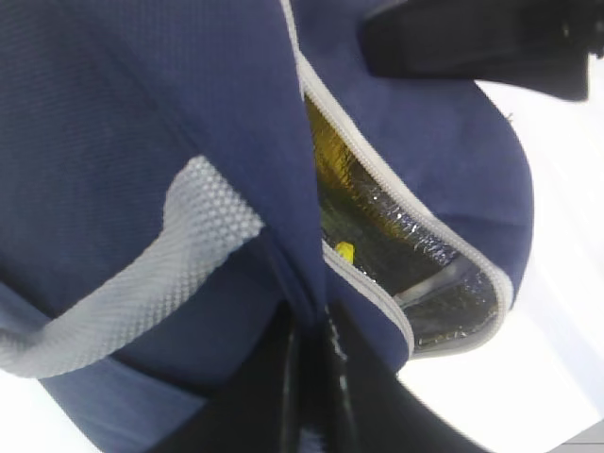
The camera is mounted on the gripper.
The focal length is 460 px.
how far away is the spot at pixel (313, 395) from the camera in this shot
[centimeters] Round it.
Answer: 10 cm
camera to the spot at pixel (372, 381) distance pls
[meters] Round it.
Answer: 0.08 m
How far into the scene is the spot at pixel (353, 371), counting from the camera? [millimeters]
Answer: 83 mm
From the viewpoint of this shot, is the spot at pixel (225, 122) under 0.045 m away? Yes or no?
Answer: no
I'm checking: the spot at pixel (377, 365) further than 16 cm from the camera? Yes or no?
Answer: no
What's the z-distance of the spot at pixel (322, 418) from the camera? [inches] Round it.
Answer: 4 in
